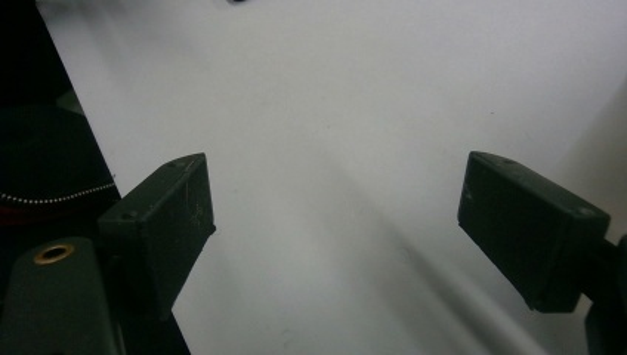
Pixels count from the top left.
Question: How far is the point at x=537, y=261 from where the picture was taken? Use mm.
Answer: approximately 74 millimetres

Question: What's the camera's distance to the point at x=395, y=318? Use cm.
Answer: approximately 13.0 centimetres

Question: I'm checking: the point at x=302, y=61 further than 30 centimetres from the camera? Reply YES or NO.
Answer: NO

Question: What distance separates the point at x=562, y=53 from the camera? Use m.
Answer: approximately 0.172 metres

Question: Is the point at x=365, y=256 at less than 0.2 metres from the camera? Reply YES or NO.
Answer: YES

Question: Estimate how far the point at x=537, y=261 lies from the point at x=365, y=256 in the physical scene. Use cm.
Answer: approximately 7.7 centimetres

